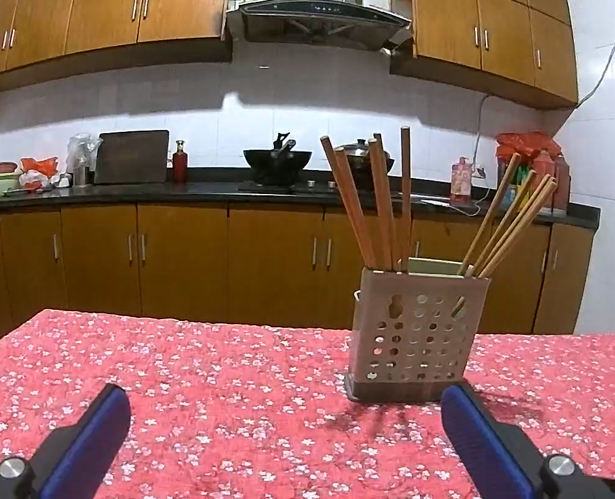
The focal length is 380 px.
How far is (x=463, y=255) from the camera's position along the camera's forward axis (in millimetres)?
1603

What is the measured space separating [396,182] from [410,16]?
3.037 ft

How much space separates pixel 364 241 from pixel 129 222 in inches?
52.55

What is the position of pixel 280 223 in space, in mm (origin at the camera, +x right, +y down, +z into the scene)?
(-104, -104, 1488)

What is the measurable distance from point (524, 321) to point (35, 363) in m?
2.002

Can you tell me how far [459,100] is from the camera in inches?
79.84

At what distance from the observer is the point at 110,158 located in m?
1.827

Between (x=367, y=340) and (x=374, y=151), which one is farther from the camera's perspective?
(x=367, y=340)

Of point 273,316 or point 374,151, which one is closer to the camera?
point 374,151

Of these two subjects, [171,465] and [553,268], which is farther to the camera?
[553,268]

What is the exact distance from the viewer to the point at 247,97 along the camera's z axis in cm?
191.4

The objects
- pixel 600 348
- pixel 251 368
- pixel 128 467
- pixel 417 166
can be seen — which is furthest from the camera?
pixel 417 166

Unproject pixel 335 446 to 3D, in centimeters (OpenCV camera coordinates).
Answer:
(2.6, 16.9, 29.5)

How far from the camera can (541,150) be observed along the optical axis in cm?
180.0

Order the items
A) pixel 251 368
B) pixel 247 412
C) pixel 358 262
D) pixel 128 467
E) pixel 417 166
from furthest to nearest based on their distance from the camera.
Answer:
pixel 417 166
pixel 358 262
pixel 251 368
pixel 247 412
pixel 128 467

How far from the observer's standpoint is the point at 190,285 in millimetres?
1501

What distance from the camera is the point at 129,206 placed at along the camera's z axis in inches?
55.41

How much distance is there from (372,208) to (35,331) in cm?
129.6

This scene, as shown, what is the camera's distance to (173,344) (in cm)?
45.8

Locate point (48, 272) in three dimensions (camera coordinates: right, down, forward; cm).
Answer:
(-115.8, 8.0, 141.2)

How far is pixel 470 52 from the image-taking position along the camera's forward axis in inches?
63.68

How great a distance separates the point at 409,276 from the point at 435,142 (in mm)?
1948

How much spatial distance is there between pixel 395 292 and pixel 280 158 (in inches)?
52.89
